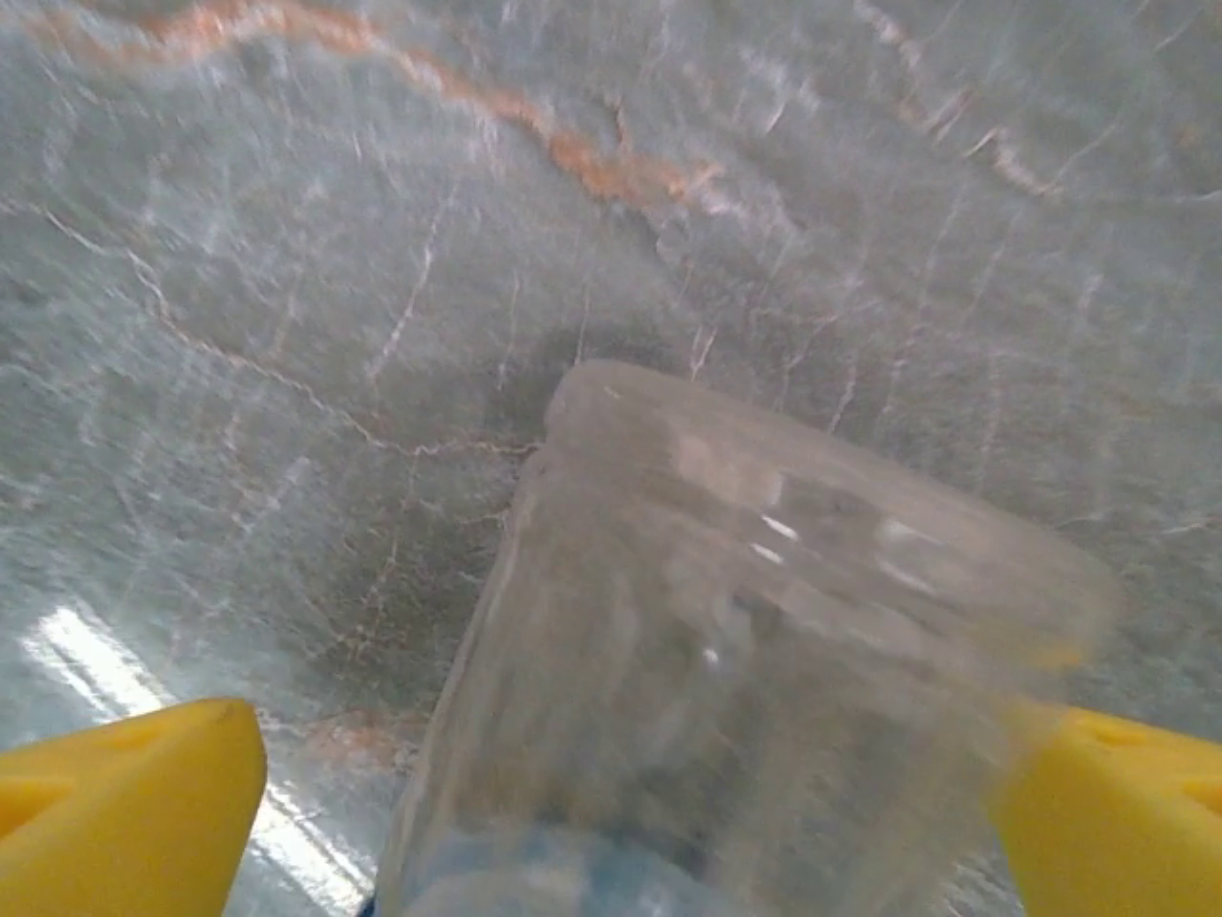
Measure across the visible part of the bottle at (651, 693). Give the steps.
True span ≈ 9.1 cm
Opposite edges: (469, 625), (981, 816)
Span in pixels = sqrt((981 - 469)^2 + (816 - 625)^2) = 546 px
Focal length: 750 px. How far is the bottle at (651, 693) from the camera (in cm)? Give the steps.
Distance from the camera = focal length * true span / span in pixels = 750 * 9.1 / 546 = 12.5 cm
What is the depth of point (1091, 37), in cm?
11.7
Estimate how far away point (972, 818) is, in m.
0.125
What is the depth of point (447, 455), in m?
0.117
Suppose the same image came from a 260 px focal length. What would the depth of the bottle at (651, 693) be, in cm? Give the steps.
Distance from the camera = focal length * true span / span in pixels = 260 * 9.1 / 546 = 4.3 cm
